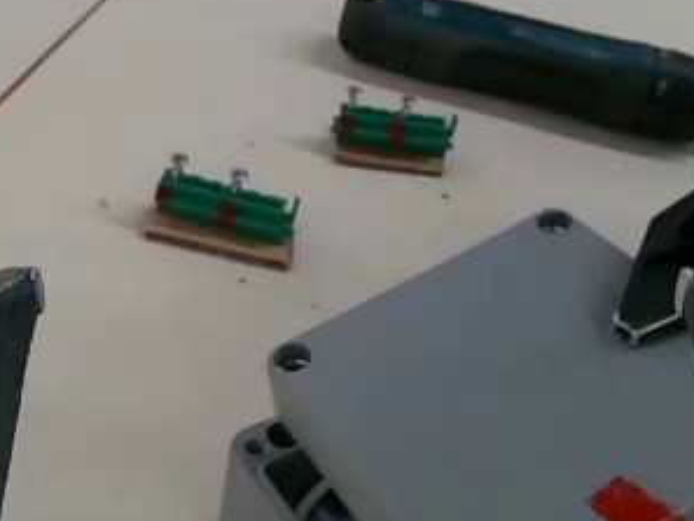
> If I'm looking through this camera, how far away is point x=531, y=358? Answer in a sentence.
Its depth is about 7.2 inches.
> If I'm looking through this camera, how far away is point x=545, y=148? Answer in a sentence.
Its depth is about 15.8 inches.
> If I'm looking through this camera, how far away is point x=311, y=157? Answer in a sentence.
Its depth is about 14.3 inches.
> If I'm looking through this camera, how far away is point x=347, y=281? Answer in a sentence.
Its depth is about 12.3 inches.
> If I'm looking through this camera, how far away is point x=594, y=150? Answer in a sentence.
Its depth is about 16.0 inches.
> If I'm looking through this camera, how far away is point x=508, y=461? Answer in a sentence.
Its depth is about 6.5 inches.
